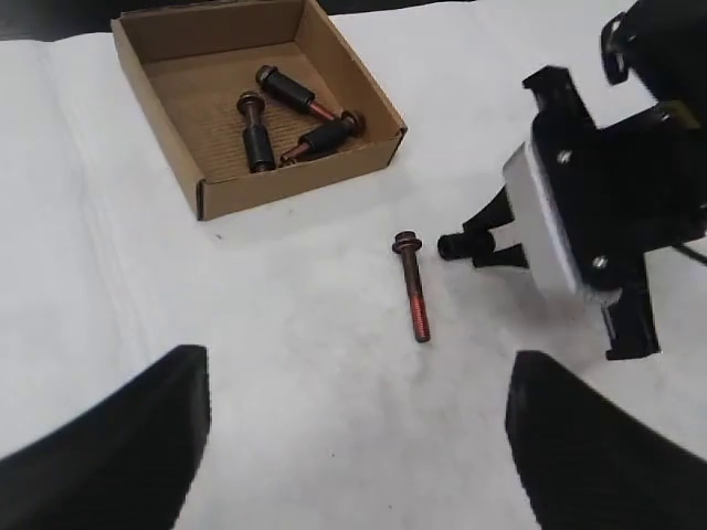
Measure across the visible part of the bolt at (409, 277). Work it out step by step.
True size ≈ 7.3 cm
Edge pixels: (405, 231), (416, 340)
Apparent size = √((416 − 405)² + (340 − 231)²) = 110 px
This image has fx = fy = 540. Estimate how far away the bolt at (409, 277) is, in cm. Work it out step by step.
Depth = focal length × true size / apparent size = 540 × 7.3 / 110 = 35.8 cm
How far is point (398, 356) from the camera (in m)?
0.33
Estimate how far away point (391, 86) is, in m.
0.47
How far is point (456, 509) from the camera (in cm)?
28.6
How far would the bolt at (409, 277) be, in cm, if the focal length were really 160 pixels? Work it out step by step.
Depth = focal length × true size / apparent size = 160 × 7.3 / 110 = 10.6 cm
